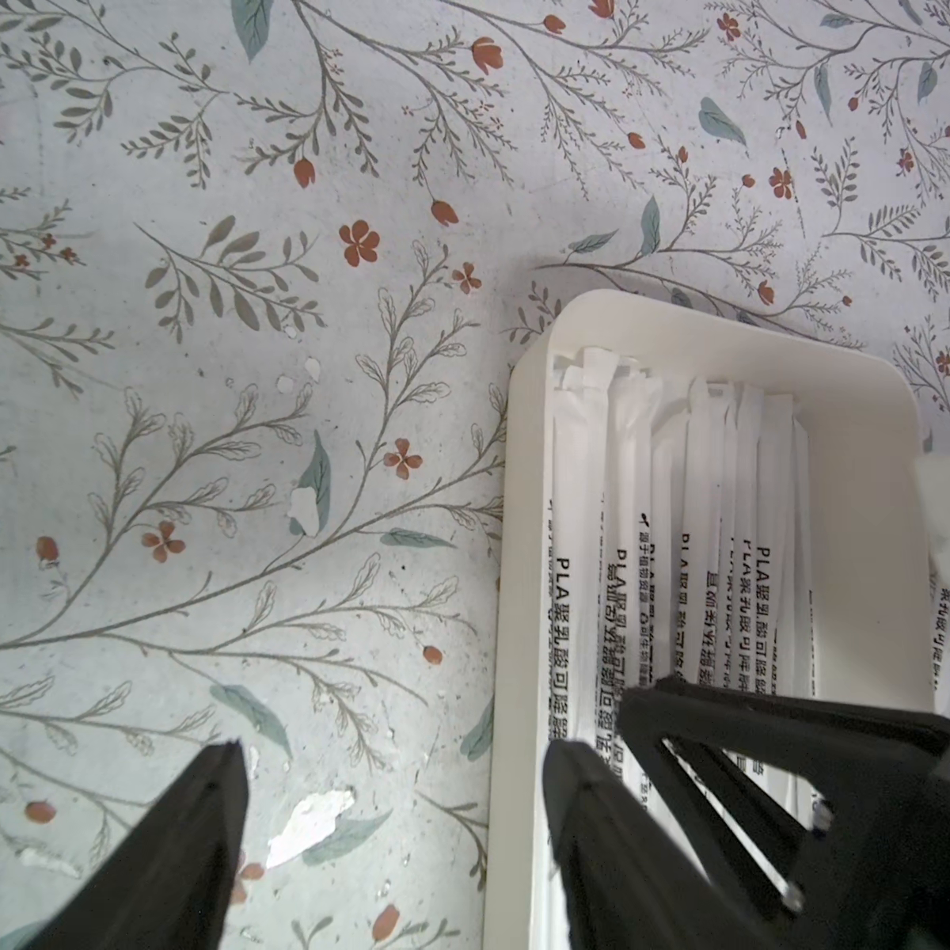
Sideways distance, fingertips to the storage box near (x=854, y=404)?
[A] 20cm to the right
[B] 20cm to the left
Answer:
[A] 20cm to the right
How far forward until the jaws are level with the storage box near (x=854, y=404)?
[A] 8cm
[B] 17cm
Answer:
[B] 17cm
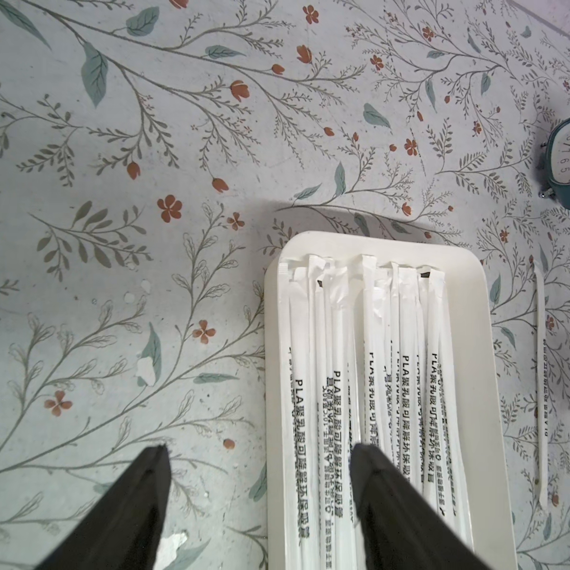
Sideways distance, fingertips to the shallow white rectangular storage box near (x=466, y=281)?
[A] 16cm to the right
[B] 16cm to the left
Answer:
[A] 16cm to the right
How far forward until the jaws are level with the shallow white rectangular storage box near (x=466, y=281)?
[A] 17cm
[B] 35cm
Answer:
[A] 17cm
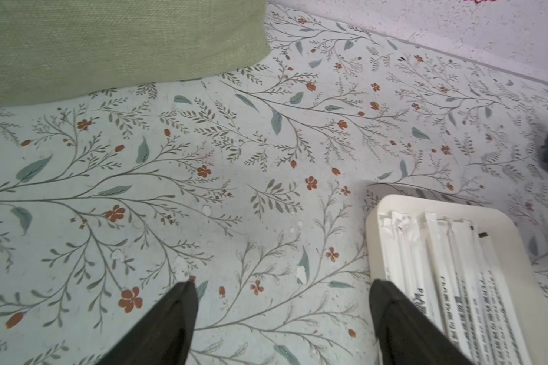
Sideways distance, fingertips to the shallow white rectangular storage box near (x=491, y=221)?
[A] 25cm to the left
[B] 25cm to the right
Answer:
[B] 25cm to the right
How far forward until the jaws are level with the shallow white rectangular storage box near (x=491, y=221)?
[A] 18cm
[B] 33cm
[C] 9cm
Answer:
[A] 18cm
